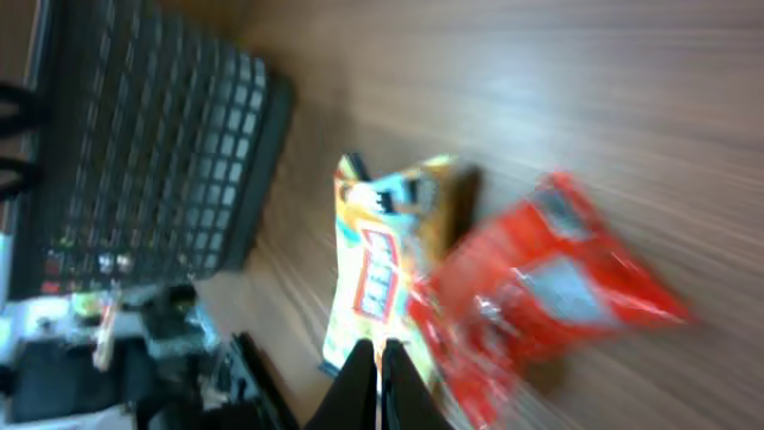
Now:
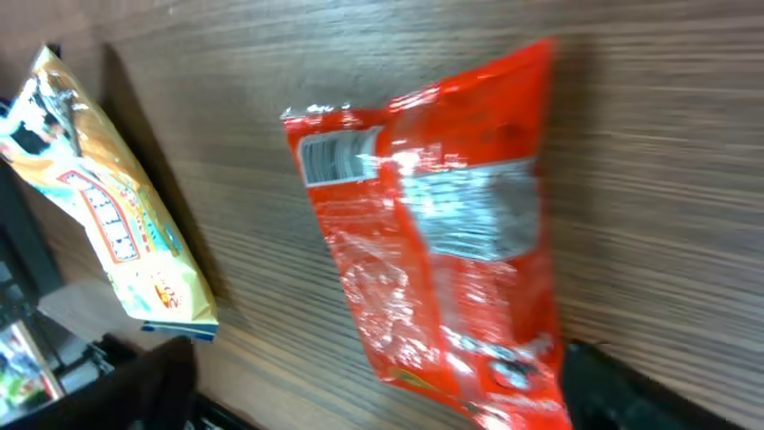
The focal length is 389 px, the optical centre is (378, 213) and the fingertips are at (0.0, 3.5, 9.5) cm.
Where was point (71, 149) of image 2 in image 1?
[408, 224]
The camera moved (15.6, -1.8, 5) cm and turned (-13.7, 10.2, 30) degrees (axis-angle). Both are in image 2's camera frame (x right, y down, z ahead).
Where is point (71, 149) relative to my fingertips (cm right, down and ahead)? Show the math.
Same point in image 1: (408, 224)
Lens distortion: small
Corrected for the turn = (408, 224) rotated by (13.7, -10.2, -30) degrees = (318, 135)
Disparity in x = 318 - 71 = 247 px
Pixels from centre = 318 - 378 = -60 px
Depth = (focal length × move right - pixels from centre × move ahead) / disparity = (389 × 15.6 - (-60) × 5) / 247 = (6068.4 - (-300)) / 247 = 6368.4 / 247 = 25.8 cm
Right of the camera ≈ -20.7 cm
Down from the camera ≈ -4.3 cm
Offset = (right, down, depth) - fingertips = (-20.7, -4.3, 25.8) - (0.0, 3.5, 9.5) = (-20.7, -7.8, 16.3) cm
Would the fingertips close on that exact spot? no
